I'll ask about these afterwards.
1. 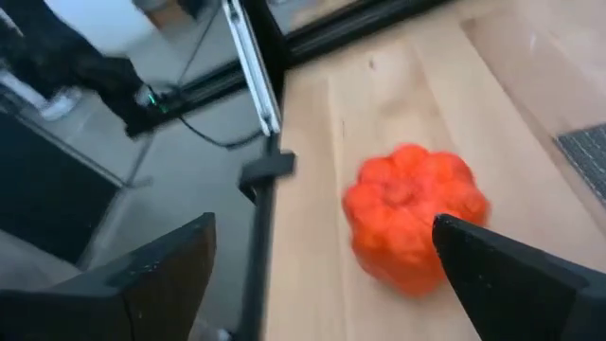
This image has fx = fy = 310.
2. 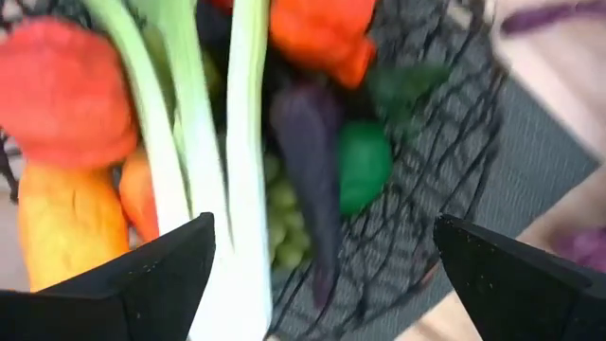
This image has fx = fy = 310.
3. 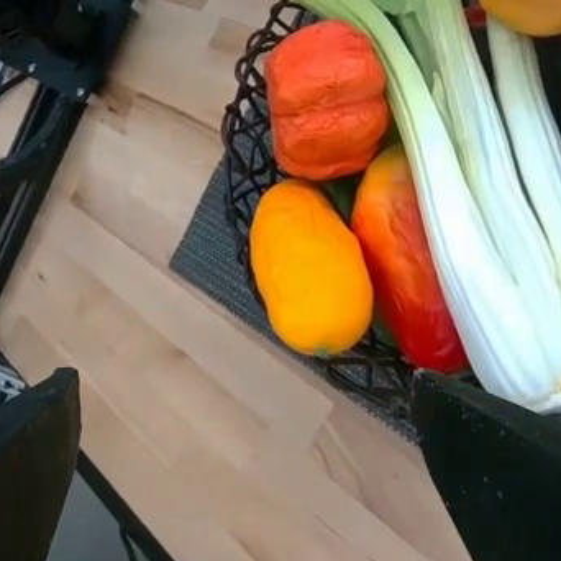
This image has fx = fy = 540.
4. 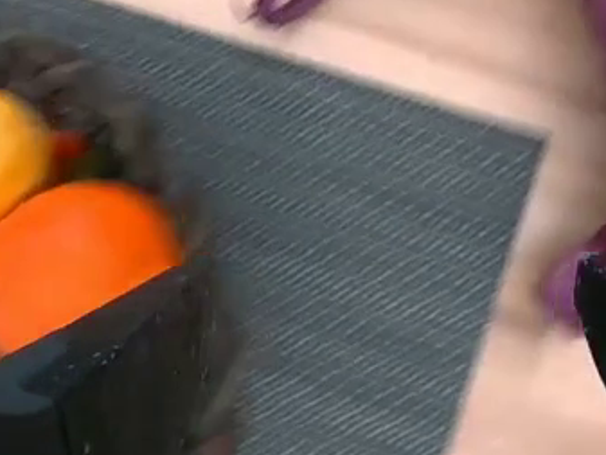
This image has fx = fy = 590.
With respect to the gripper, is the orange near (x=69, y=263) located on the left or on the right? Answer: Left, judging by the image.
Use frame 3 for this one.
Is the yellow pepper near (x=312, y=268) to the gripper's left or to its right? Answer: Should be right.
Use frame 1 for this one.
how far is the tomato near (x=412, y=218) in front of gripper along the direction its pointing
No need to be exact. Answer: About 35 mm along the axis.
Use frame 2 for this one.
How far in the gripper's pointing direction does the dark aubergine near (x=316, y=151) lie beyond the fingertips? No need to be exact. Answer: That'd be 83 mm.
